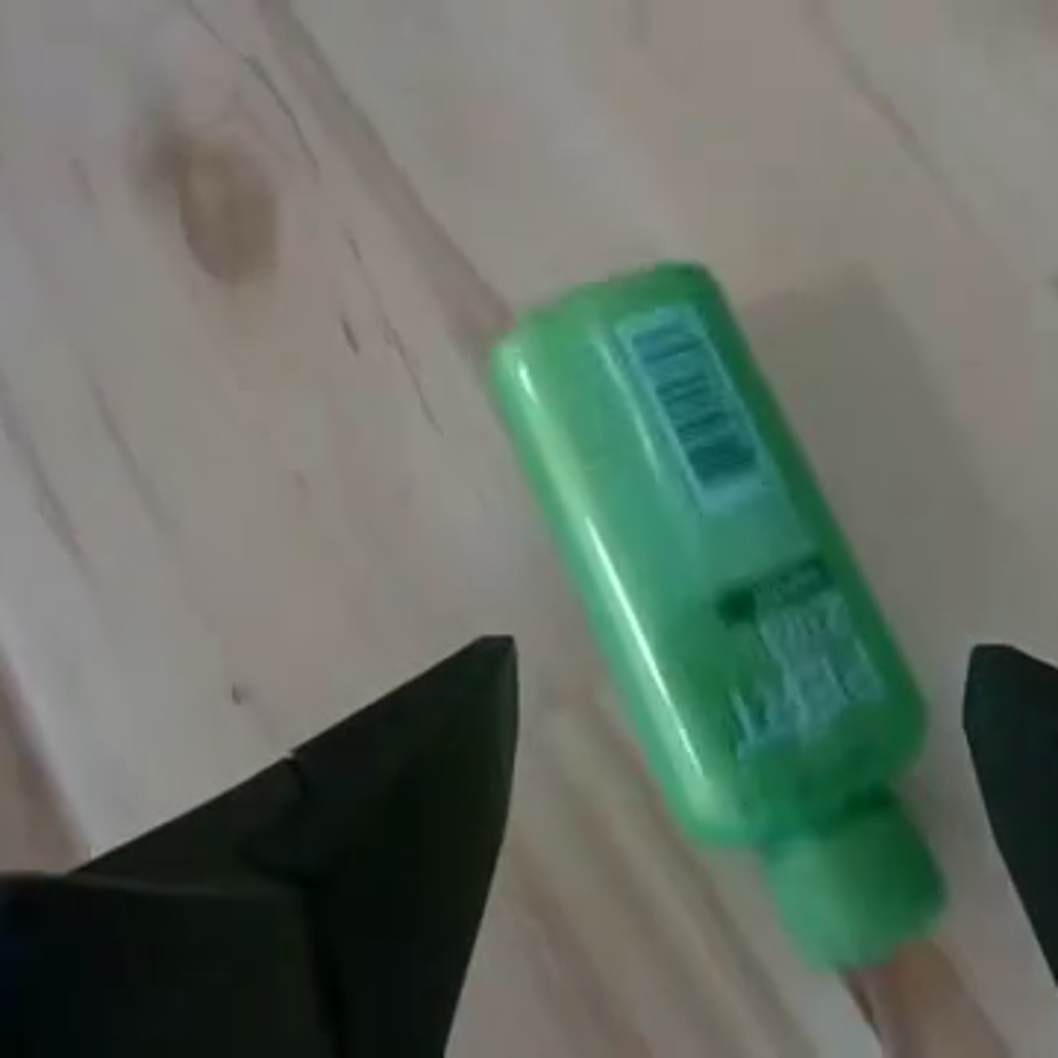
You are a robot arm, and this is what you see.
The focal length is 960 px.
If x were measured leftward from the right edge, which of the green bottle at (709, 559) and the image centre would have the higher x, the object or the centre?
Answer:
The centre.
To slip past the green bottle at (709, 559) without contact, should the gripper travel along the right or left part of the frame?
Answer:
Left.
